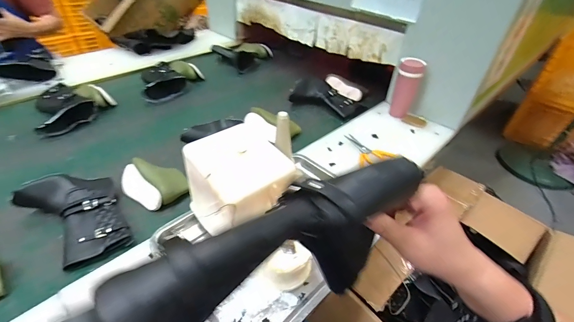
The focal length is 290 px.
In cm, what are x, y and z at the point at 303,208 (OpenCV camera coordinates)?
(1.0, 2.9, 17.3)

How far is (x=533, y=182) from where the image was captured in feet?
6.964

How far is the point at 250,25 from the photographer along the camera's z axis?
53.99 inches

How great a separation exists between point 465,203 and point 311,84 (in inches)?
24.82

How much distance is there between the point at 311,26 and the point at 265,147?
80.9 centimetres

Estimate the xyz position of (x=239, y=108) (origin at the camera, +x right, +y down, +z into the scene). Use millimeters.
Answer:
(-177, -196, 1066)

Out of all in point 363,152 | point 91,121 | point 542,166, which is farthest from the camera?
point 542,166

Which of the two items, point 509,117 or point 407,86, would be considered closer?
point 407,86

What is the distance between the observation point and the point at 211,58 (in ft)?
4.335

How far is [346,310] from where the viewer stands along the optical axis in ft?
2.028

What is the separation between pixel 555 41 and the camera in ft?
6.417

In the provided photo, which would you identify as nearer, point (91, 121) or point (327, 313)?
point (327, 313)

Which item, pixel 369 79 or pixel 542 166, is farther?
pixel 542 166

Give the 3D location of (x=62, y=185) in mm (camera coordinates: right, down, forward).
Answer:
(-476, 53, 610)

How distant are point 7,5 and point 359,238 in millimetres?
1687

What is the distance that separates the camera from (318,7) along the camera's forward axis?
41.24 inches

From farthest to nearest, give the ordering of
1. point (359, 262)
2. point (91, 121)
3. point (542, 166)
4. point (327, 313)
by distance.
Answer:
point (542, 166) → point (91, 121) → point (327, 313) → point (359, 262)

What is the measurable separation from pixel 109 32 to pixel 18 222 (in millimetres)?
1140

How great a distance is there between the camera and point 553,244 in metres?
0.811

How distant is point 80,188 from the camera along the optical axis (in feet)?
2.033

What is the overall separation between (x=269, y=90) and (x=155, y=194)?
66.5 centimetres

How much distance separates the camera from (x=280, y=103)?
3.411ft

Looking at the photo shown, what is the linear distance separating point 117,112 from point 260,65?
0.611 metres
